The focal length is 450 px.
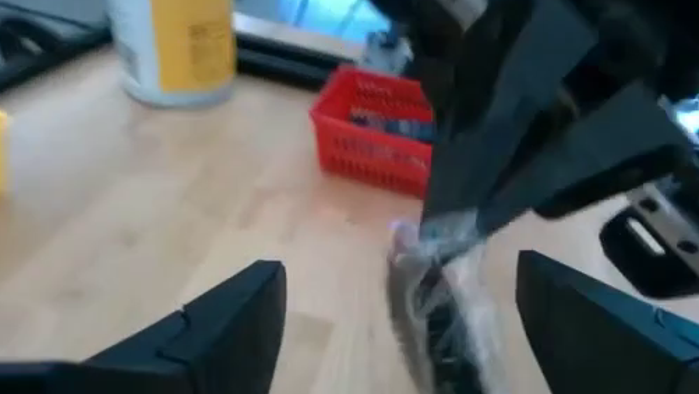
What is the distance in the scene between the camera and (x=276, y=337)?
96 mm

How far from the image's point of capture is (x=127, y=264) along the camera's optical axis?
0.29 metres

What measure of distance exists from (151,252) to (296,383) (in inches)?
5.17

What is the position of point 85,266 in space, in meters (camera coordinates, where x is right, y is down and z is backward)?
(-0.163, 0.043, -0.281)

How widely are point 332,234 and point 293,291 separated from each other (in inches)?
2.39

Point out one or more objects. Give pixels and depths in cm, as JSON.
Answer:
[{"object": "yellow bottle", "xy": [172, 16], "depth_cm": 38.3}]

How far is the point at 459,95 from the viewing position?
0.12m

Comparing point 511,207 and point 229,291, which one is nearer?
point 229,291

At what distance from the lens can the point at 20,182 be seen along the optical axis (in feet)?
1.08

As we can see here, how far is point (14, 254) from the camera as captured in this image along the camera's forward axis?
0.28 metres

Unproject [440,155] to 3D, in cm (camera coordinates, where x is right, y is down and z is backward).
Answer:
(2.4, -1.1, -12.0)

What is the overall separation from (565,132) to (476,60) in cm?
3.2

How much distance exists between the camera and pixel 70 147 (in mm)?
370

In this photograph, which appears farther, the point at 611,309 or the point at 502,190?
the point at 502,190

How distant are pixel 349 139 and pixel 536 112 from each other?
23.8cm

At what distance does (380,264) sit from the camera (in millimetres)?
315

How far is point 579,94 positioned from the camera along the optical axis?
0.418 ft

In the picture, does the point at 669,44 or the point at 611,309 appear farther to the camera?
the point at 669,44
